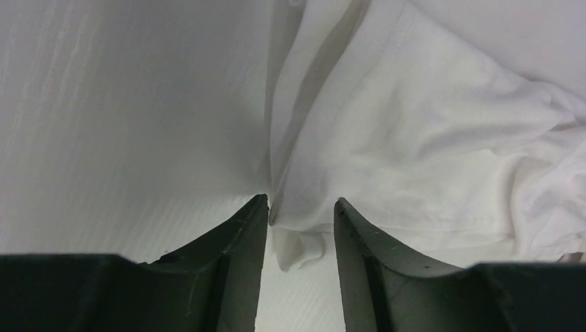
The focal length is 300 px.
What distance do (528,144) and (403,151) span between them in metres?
0.094

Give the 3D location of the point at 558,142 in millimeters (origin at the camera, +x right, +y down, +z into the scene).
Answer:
(168, -15, 191)

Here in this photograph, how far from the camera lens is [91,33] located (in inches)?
4.13

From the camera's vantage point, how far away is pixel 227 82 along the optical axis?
0.419 feet

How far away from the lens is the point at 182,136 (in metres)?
0.130

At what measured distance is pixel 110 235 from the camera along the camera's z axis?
13.7 cm

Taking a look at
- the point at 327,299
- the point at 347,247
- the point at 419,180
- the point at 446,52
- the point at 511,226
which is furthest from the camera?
the point at 511,226

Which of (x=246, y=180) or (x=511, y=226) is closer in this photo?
(x=246, y=180)

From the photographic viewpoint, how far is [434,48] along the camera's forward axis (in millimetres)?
145

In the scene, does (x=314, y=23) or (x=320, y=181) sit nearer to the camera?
(x=314, y=23)

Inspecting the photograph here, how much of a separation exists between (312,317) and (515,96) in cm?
19.2

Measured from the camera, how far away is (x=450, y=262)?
0.810 ft

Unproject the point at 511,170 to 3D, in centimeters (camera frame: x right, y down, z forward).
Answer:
(15.5, 0.3, 21.5)

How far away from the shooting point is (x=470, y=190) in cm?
21.1

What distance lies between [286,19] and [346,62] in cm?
3.3

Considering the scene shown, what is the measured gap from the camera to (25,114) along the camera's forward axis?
10.8 cm

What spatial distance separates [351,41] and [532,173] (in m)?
0.169

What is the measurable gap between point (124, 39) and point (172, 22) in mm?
19

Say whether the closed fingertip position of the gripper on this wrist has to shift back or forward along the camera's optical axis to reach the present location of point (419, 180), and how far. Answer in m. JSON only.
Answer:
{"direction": "forward", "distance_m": 0.033}

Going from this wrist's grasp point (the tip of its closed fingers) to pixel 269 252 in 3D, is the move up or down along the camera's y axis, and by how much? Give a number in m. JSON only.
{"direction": "down", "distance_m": 0.030}

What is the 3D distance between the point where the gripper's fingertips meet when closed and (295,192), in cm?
0.7

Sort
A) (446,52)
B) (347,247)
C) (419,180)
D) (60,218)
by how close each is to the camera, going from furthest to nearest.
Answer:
(419,180) → (446,52) → (60,218) → (347,247)

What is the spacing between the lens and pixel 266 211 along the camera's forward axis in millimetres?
138

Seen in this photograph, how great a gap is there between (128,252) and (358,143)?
0.126 metres

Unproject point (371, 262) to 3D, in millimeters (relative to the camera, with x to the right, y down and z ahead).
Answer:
(18, 23, 72)

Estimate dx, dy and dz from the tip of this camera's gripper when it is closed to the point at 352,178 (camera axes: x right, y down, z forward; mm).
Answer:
(30, -12, 12)

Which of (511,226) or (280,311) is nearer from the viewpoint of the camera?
(280,311)
